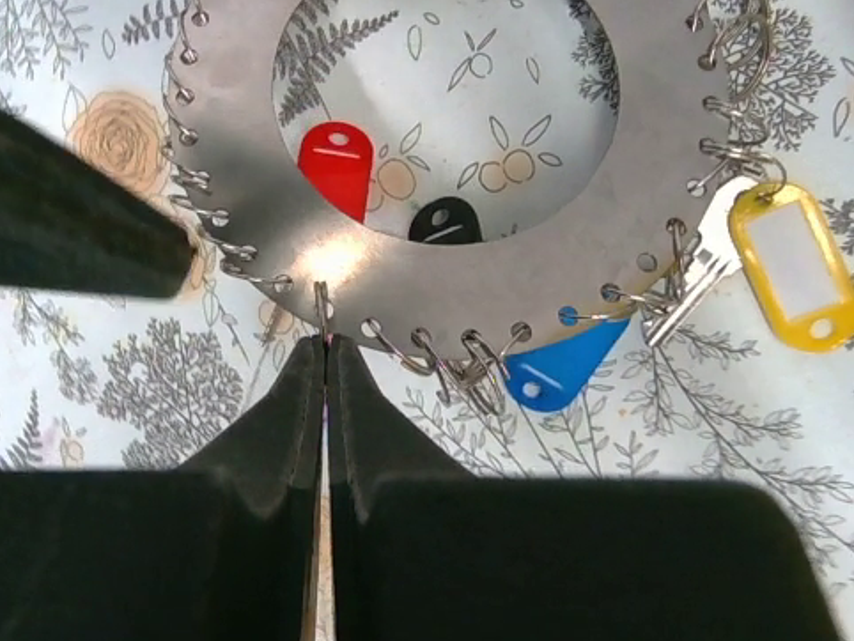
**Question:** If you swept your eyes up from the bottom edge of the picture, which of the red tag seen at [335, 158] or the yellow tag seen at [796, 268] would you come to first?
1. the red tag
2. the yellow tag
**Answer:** 2

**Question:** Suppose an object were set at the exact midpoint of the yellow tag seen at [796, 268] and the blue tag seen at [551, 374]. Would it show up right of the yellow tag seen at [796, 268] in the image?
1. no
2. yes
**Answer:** 1

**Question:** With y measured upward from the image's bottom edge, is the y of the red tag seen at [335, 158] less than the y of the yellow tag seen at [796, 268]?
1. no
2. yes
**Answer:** 1

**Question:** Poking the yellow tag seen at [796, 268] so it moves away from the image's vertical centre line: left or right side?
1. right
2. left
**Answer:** 2

